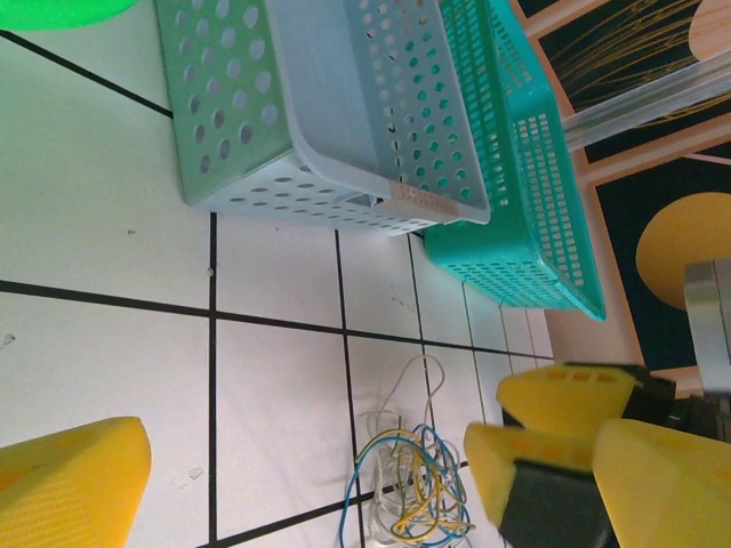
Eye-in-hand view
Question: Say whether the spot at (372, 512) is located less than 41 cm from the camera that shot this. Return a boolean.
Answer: true

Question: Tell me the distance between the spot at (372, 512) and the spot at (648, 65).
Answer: About 72.9 cm apart.

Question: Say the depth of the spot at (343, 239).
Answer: I'd estimate 31.8 cm.

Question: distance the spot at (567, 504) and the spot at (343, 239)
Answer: The distance is about 21.1 cm.

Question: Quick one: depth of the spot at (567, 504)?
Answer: Somewhere near 15.7 cm.

